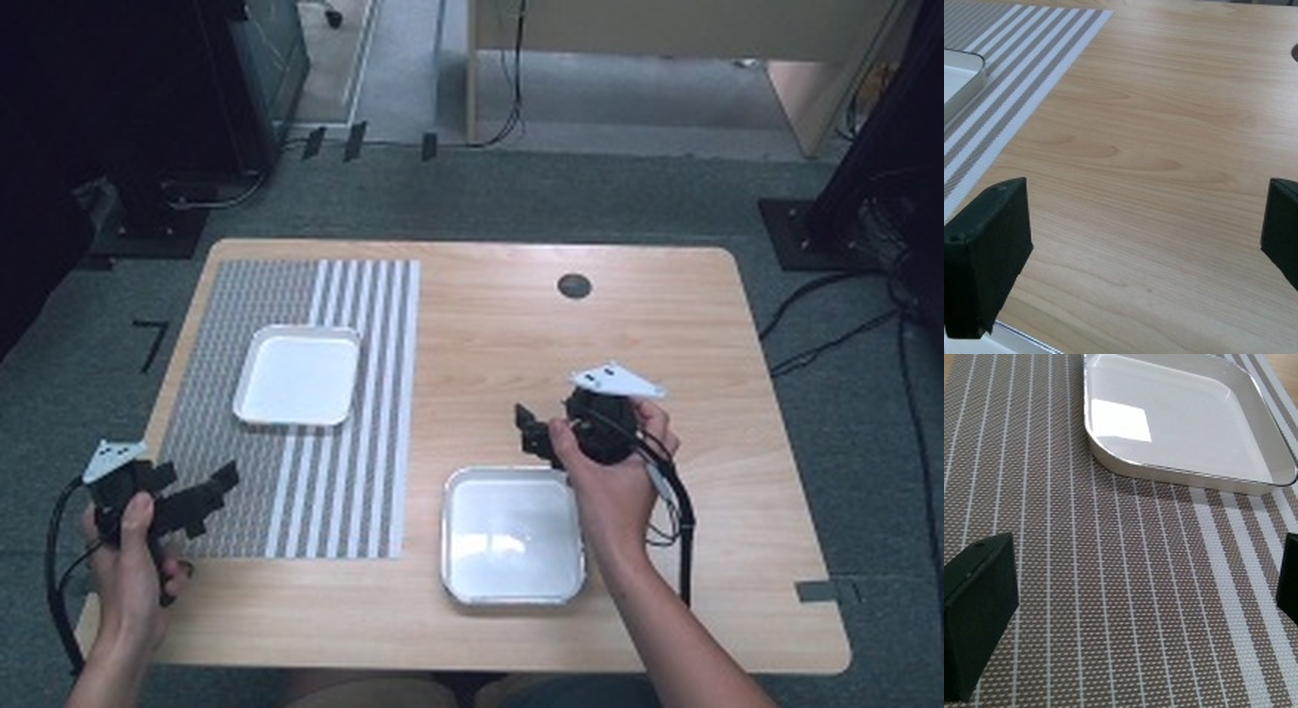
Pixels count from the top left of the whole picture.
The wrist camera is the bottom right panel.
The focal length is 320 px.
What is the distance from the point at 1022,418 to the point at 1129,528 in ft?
0.318

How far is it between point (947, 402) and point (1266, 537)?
21.0 centimetres

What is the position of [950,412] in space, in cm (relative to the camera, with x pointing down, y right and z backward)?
(-6.8, -9.8, -18.3)

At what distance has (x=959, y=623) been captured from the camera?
0.064 meters

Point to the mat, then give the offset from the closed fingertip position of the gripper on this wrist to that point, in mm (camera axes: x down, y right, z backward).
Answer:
(1102, 575), offset (14, -18, -42)

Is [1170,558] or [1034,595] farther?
[1170,558]

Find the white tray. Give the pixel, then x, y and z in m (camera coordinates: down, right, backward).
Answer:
[1183,420], at (-0.084, 0.048, -0.244)

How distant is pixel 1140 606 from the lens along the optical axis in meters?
0.152

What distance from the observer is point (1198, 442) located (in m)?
0.235

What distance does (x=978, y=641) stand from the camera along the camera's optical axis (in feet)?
0.232

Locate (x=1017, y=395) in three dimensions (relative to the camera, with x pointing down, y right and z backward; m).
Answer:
(-0.087, -0.067, -0.206)

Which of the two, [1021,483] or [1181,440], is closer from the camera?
[1021,483]

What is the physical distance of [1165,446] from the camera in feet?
0.726

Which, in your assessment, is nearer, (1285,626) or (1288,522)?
(1285,626)

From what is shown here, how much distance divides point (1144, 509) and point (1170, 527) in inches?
0.72

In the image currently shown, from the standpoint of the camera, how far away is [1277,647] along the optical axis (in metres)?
0.161

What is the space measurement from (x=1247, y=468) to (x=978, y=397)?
188 millimetres

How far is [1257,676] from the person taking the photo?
0.492ft

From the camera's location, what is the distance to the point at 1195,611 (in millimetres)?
159
